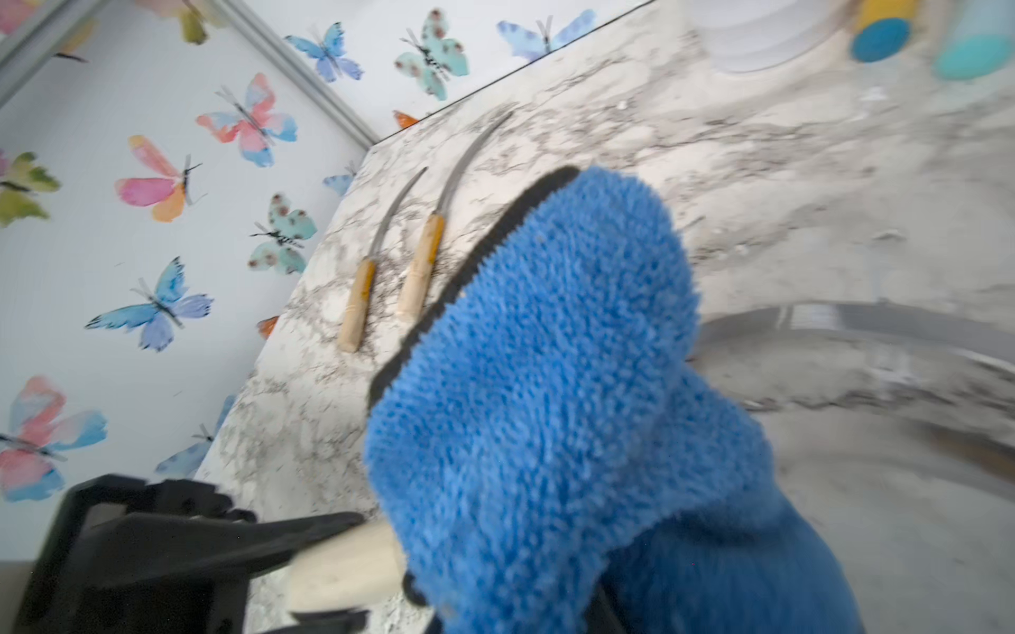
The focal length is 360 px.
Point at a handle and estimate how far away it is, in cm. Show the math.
Location: (417, 280)
Endpoints: (405, 321), (435, 214)
Size in pixels = sqrt((435 - 405)**2 + (321 - 214)**2) = 111 px
Actual size ~ 12.6 cm
Depth = focal length * actual size / size in pixels = 360 * 12.6 / 111 = 40.9 cm
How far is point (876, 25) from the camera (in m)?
0.20
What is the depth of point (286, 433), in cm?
44.3
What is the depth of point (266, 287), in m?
0.67
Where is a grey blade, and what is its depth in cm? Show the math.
Location: (386, 221)
Endpoints: (367, 257), (416, 173)
Size in pixels = sqrt((416 - 367)**2 + (257 - 173)**2) = 97 px
Actual size ~ 14.5 cm
Depth = focal length * actual size / size in pixels = 360 * 14.5 / 97 = 53.8 cm
